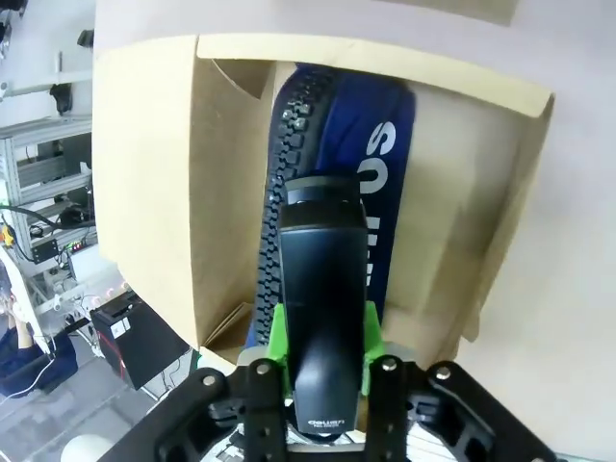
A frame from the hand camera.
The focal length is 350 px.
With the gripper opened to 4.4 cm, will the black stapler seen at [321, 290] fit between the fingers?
Yes
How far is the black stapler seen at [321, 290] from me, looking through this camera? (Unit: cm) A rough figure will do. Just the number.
10
